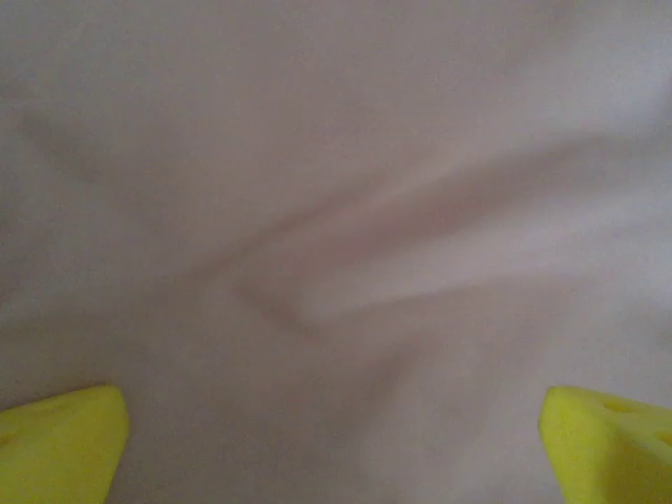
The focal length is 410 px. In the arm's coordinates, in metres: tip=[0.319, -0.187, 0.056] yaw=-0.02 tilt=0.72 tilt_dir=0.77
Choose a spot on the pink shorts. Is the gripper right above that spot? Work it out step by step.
Pink shorts: pixel (336, 210)
Where the gripper would land: (276, 378)
Error right in the image ≈ 0.018 m
Error up in the image ≈ 0.049 m
Image right, in the arm's axes = (cos(yaw), sin(yaw)) = (cos(-0.02), sin(-0.02)) = (1.000, -0.020)
Image up, in the arm's axes = (-sin(yaw), cos(yaw)) = (0.020, 1.000)
Move = error right · image right + error up · image up = 0.018 · (1.000, -0.020) + 0.049 · (0.020, 1.000) = (0.019, 0.049) m
Target = tip + move = (0.319, -0.187) + (0.019, 0.049) = (0.338, -0.138) m
Length of the move = √(0.019² + 0.049²) = 0.053 m
Lined up (within 0.02 m)? 0.053 ≥ 0.02, so no
